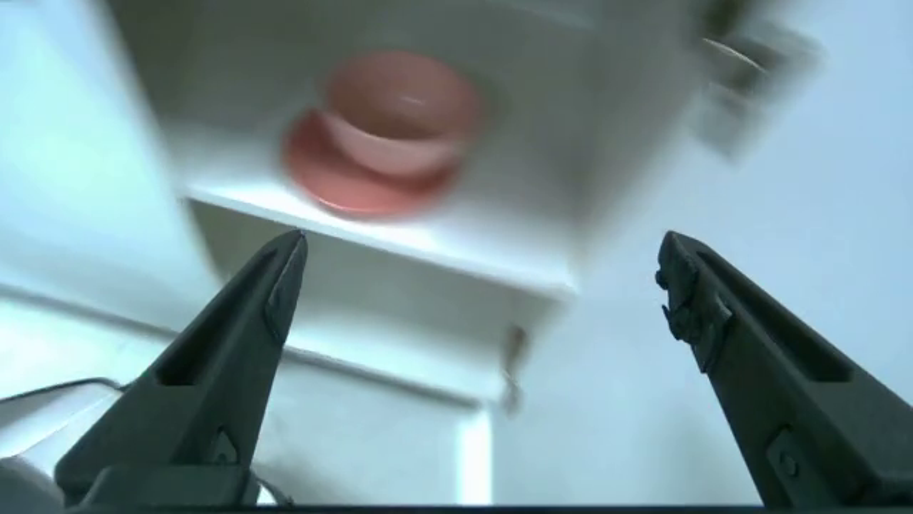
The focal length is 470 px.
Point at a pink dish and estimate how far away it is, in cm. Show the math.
Position in the image: (404, 102)
Edge pixels: (329, 89), (469, 136)
Span in pixels = sqrt((469 - 329)**2 + (136 - 89)**2) = 148 px
Physical span ~ 13.6 cm
Distance from the camera = focal length * physical span / span in pixels = 470 * 13.6 / 148 = 43.2 cm
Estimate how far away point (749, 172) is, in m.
0.222
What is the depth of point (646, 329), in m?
0.291
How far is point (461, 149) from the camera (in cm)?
48.1
